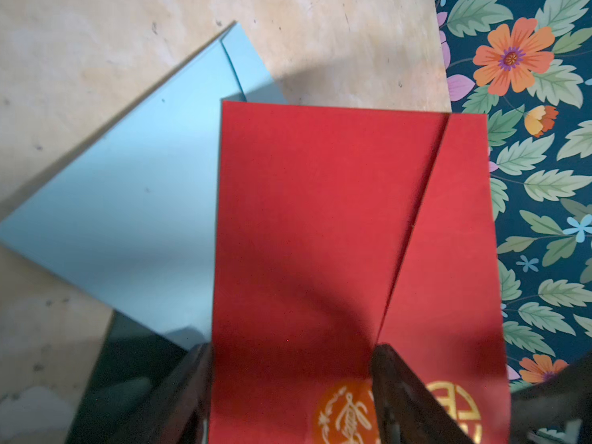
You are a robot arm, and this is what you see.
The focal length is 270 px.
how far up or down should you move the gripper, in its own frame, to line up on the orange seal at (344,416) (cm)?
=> down 1.2
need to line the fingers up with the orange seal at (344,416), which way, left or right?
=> right
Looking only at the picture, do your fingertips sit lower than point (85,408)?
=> no
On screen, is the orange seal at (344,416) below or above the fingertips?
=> below
